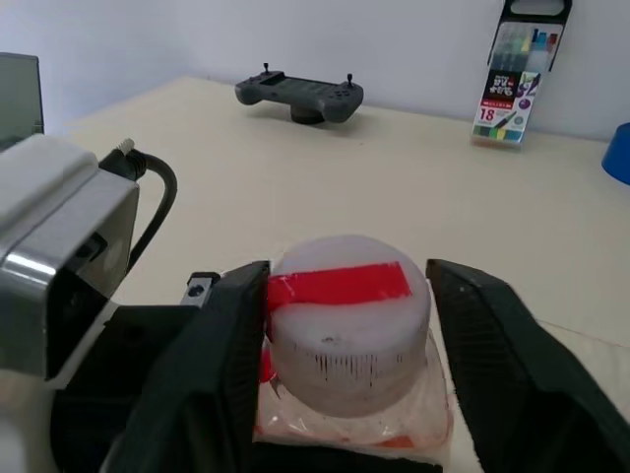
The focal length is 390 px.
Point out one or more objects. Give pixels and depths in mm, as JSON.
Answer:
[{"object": "cap", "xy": [346, 315], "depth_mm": 86}]

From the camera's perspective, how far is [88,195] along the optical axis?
96 millimetres

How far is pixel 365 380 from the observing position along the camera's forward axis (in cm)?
8.5

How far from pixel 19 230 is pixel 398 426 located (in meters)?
0.099

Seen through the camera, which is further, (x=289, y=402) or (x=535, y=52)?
(x=535, y=52)

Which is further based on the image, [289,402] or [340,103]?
[340,103]

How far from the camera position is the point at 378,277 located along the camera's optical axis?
94mm

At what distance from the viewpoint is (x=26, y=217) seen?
0.272 feet

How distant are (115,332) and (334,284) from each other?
0.075 m

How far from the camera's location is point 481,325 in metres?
0.072

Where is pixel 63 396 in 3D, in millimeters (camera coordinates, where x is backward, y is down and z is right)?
(-107, 44, -69)

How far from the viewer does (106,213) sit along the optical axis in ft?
0.310

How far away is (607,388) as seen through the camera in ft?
0.849

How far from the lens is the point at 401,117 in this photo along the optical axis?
644 millimetres

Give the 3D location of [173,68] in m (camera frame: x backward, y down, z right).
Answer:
(-0.859, -0.375, -0.305)

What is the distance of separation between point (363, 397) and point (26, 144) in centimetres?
10.3

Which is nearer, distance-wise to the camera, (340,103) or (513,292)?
(513,292)

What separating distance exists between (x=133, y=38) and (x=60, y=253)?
3.177 feet
